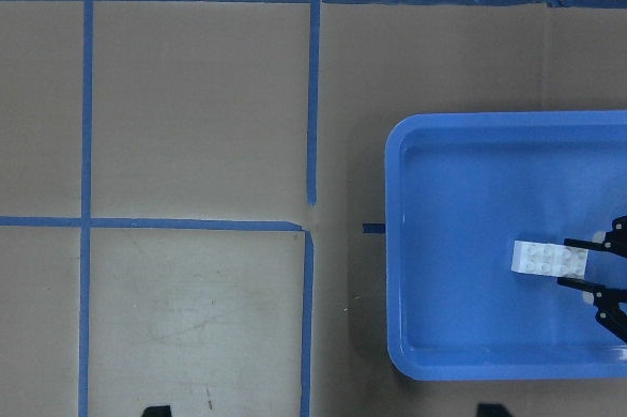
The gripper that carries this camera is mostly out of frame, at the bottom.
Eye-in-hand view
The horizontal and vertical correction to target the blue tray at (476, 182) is 183 mm to the right and 68 mm up.
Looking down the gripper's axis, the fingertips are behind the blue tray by 375 mm.
